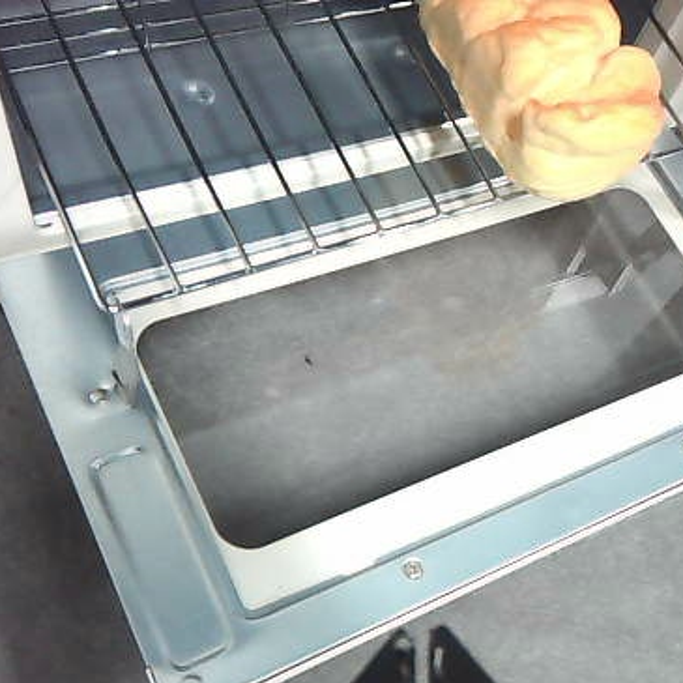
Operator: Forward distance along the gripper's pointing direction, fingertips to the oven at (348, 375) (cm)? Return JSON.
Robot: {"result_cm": 22.0}
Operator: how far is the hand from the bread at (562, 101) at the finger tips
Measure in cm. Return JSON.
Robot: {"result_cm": 20.2}
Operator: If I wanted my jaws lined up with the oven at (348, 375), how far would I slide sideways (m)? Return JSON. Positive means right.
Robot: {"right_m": -0.030}
